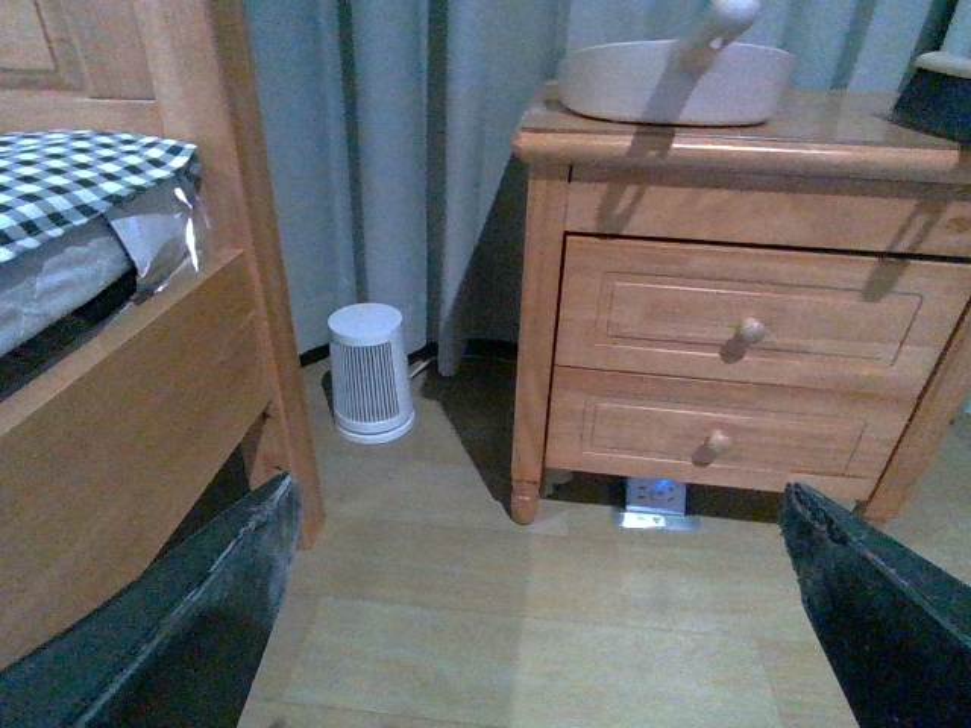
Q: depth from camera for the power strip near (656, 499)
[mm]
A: 786 millimetres
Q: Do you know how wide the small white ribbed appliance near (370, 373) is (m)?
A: 0.117 metres
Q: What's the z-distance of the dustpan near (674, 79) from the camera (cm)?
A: 52.2 centimetres
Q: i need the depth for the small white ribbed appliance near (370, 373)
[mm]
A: 916 millimetres
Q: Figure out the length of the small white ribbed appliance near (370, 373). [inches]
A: 8.7 inches
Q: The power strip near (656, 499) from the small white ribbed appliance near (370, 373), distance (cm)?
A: 44.6 centimetres
